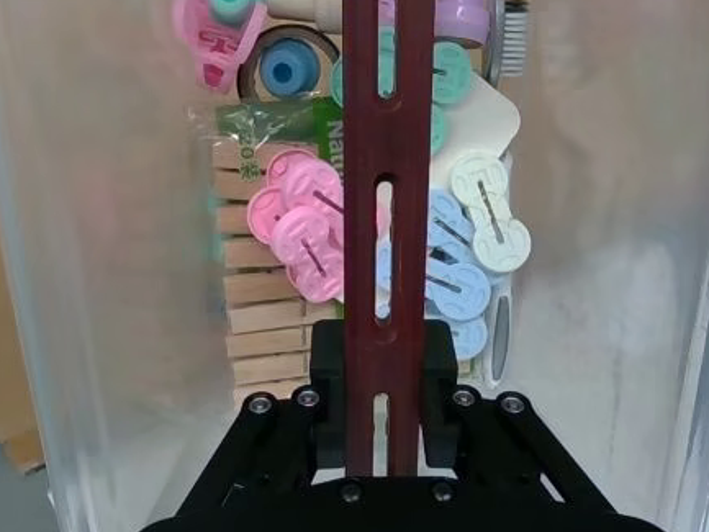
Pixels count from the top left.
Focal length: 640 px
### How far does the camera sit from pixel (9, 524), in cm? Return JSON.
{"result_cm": 98.0}

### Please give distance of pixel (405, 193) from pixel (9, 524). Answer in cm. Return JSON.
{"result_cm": 108.6}

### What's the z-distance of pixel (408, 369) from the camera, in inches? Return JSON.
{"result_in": 6.3}

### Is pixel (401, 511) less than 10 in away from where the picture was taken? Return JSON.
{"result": true}

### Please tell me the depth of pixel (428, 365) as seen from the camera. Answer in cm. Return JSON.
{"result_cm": 16.0}

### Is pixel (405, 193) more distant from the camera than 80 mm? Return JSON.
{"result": true}

